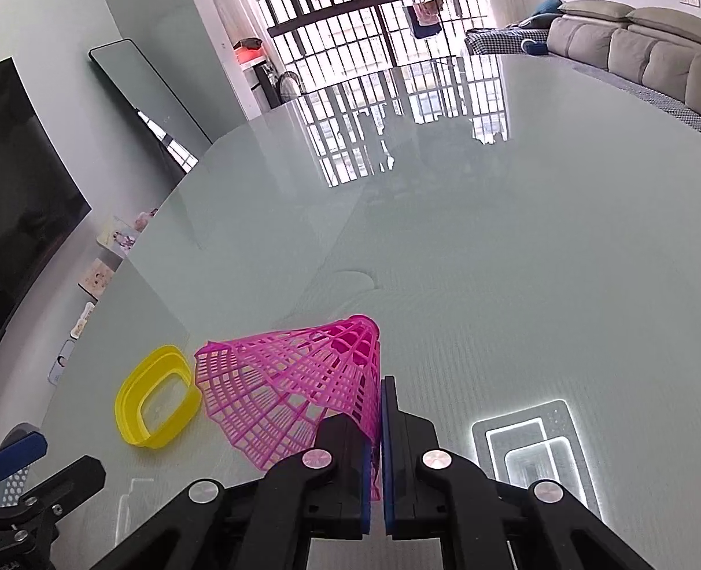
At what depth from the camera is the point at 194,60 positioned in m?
1.700

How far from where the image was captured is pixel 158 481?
6.80 inches

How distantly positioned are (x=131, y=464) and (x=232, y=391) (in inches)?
6.17

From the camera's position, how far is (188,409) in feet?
0.649

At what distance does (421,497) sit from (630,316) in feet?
0.548

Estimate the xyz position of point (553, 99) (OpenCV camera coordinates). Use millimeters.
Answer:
(290, -279, 407)

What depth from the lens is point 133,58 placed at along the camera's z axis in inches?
58.69

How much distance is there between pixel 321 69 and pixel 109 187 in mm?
2888

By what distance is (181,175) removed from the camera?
2080 mm

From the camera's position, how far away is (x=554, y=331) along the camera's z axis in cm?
16.7

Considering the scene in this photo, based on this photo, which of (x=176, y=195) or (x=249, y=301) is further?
(x=176, y=195)

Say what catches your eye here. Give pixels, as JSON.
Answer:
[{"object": "pink mesh plastic cone", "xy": [290, 393]}]

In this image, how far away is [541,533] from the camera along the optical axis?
0.050 m

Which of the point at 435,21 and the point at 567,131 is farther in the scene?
the point at 435,21

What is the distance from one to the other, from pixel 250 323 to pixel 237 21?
3512mm

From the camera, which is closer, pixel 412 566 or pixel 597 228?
pixel 412 566

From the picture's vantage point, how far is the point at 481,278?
0.692ft

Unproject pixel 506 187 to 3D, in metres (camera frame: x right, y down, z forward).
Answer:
(0.131, -0.084, 0.274)
